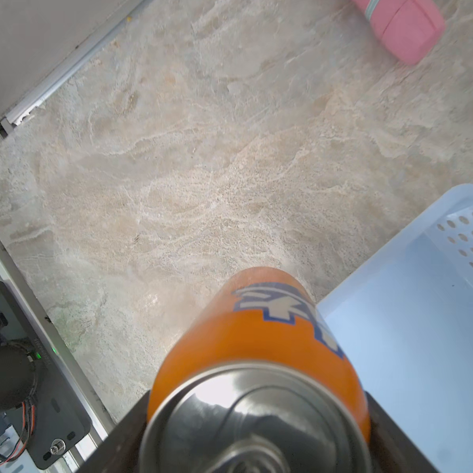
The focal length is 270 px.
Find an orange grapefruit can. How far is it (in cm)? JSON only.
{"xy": [259, 397], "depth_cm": 6.3}
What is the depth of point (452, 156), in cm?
28.1
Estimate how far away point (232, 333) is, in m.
0.070
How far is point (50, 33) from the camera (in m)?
0.328
